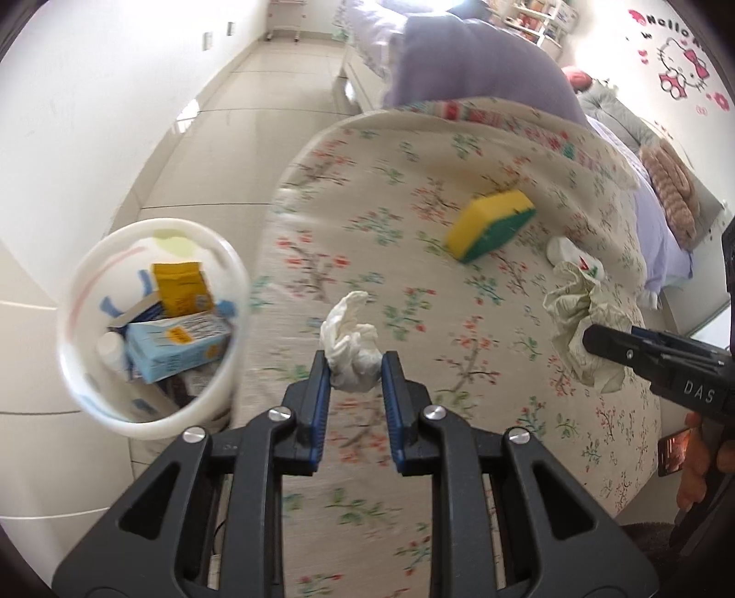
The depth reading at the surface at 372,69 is 25 inches.
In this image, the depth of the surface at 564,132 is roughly 8 inches.
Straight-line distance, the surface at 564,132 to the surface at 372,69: 26 inches.
